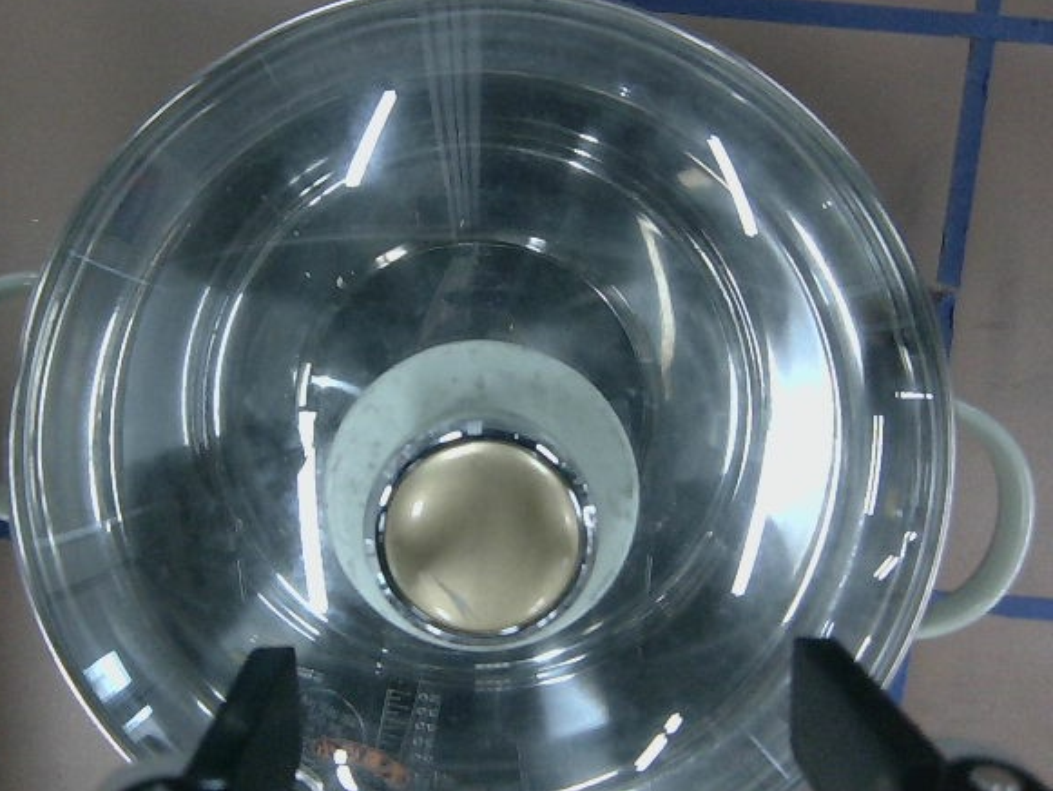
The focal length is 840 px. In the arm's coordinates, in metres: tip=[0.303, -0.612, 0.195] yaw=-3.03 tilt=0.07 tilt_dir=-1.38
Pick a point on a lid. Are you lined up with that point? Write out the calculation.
Lid: at (483, 361)
Spot straight below the gripper: (537, 650)
Offset right in the picture ≈ -0.010 m
Offset up in the picture ≈ 0.055 m
Picture right, in the arm's axes = (cos(yaw), sin(yaw)) = (cos(-3.03), sin(-3.03)) = (-0.994, -0.111)
Picture up, in the arm's axes = (-sin(yaw), cos(yaw)) = (0.111, -0.994)
Move = offset right * picture right + offset up * picture up = -0.010 * (-0.994, -0.111) + 0.055 * (0.111, -0.994) = (0.016, -0.054) m
New position = tip + move = (0.303, -0.612) + (0.016, -0.054) = (0.319, -0.666) m
Length of the move = sqrt(0.016^2 + (-0.054)^2) = 0.056 m
Lined up (within 0.02 m)? 0.056 >= 0.02, so no
